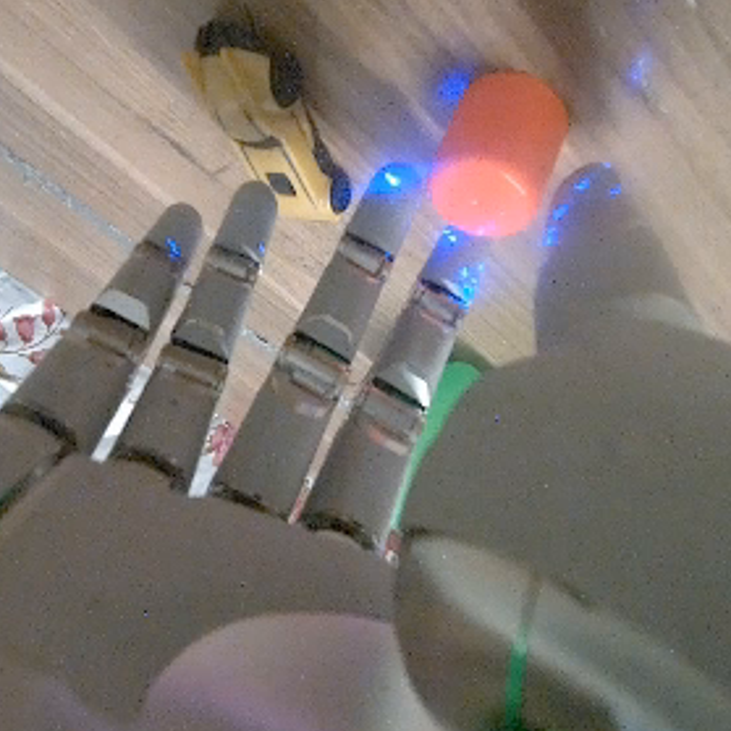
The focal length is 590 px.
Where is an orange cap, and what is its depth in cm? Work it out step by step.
Location: (504, 134)
Endpoints: (447, 133), (552, 175)
Size in the image = sqrt((552 - 447)^2 + (175 - 133)^2) = 113 px
True size: about 2.4 cm
Distance = focal length * true size / size in the image = 590 * 2.4 / 113 = 12.5 cm
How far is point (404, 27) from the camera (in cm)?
13.6
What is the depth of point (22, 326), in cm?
54.6
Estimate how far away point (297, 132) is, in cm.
16.9
